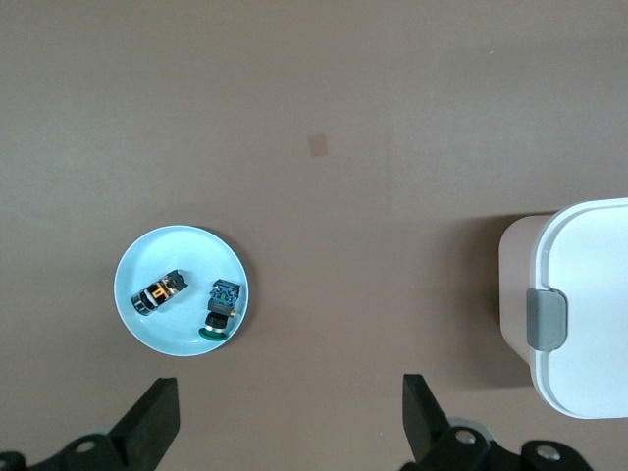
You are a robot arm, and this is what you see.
Query: How far are the spot at pixel column 294, row 145 and the plate located at column 187, row 251 from each other? Tell me briefly.
Result: Straight line: 21.0 centimetres.
Query: Checking: how far is the plate located at column 187, row 251 from my camera right now? Tell me briefly.
Result: I'd estimate 53.3 centimetres.
Query: Estimate the true distance between the switch located at column 159, row 291 and the spot at pixel column 357, row 197. Tell me briefly.
Result: About 29.6 centimetres apart.
Query: Can you tell how far the spot at pixel column 207, row 169 is from the camera? Tell me briefly.
Result: It's 52.3 centimetres away.
Query: The spot at pixel column 151, row 170 is how far from the spot at pixel column 410, row 451? Tell me briefly.
Result: About 56.0 centimetres, straight-line.
